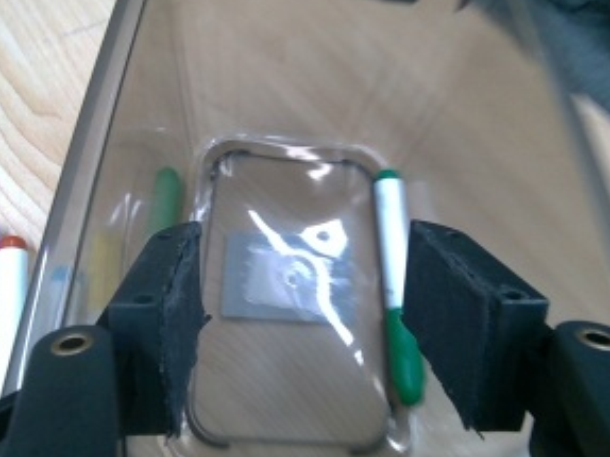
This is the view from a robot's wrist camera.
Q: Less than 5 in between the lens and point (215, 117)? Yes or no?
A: No.
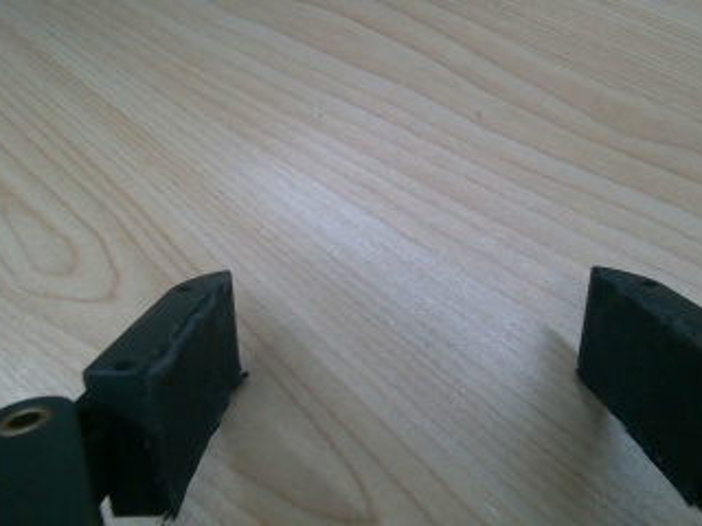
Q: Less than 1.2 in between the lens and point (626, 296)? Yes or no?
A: No.
